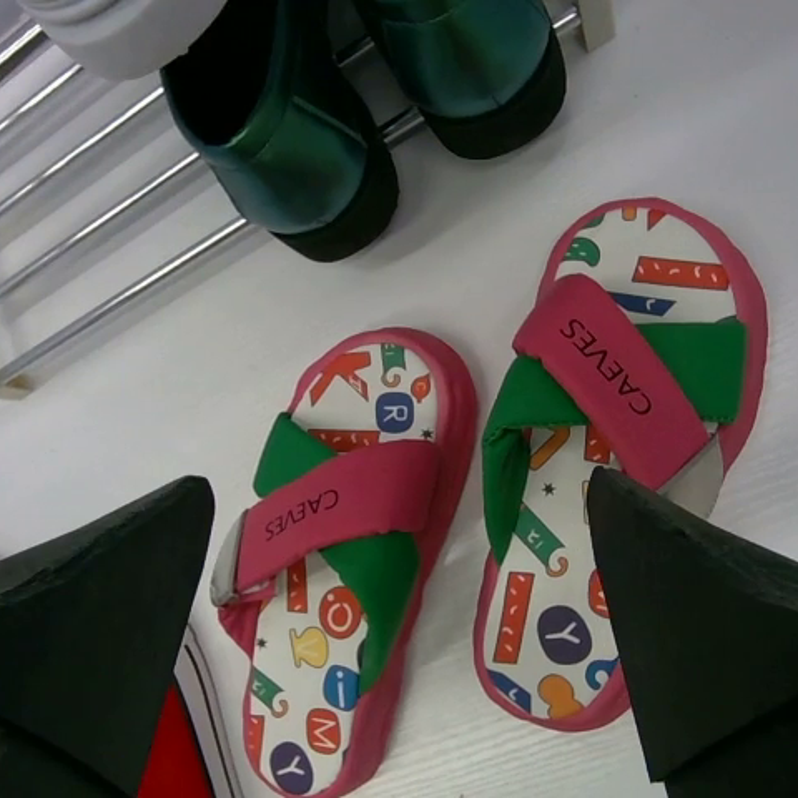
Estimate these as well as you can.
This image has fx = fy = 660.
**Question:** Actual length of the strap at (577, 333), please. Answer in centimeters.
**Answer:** 8.7cm

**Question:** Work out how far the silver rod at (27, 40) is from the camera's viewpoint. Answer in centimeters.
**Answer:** 45.5cm

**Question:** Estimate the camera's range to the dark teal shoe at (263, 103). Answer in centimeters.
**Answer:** 26.7cm

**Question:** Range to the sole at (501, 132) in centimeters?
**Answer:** 32.7cm

